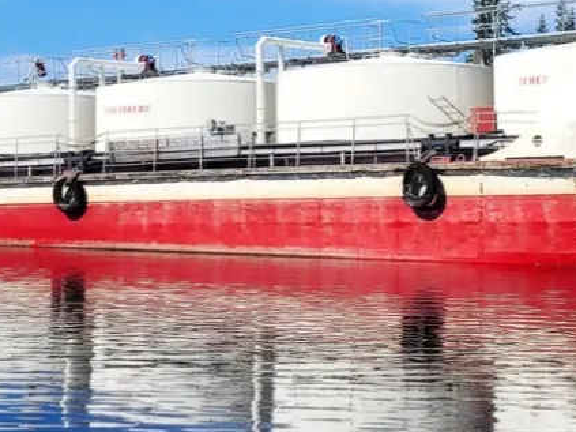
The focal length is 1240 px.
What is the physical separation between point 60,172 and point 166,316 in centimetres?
2068

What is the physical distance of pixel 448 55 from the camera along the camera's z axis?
4366cm

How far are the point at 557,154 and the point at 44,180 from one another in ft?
62.8

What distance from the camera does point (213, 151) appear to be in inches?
1552

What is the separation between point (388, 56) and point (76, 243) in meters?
12.3

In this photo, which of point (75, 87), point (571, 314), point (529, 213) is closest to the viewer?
point (571, 314)

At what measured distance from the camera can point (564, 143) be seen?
30364 millimetres

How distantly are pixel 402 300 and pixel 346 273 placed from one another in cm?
633

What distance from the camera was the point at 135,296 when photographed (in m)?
27.2

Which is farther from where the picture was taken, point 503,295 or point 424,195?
point 424,195

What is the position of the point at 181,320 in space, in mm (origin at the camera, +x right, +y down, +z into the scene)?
(-1881, 1851, 22496)

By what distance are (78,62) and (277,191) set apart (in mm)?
15477

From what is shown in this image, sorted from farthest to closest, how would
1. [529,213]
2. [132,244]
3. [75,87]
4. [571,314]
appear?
[75,87], [132,244], [529,213], [571,314]

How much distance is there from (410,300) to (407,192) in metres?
7.78

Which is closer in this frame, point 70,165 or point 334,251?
point 334,251

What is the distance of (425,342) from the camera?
62.5 ft

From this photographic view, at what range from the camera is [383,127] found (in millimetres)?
36191

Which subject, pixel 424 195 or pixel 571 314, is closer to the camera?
pixel 571 314

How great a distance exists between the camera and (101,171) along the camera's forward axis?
138 feet

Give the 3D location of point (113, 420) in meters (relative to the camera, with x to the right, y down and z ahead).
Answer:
(-1.86, 2.18, 13.69)

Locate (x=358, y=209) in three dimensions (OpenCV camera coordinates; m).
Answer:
(1.96, -0.20, 34.18)

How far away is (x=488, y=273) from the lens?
30.5 m

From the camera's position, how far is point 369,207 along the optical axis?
3394 cm
